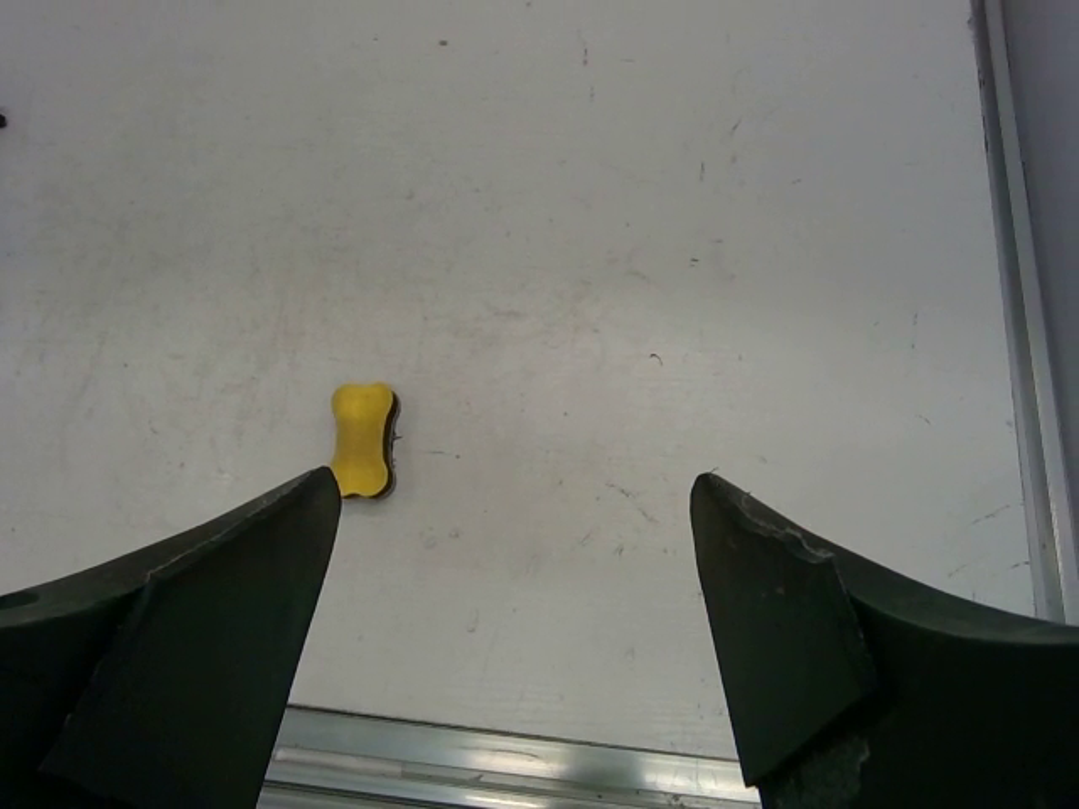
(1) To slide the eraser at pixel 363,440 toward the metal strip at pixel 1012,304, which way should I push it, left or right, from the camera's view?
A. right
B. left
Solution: A
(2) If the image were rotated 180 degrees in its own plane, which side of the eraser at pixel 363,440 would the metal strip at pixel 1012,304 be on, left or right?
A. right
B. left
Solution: B
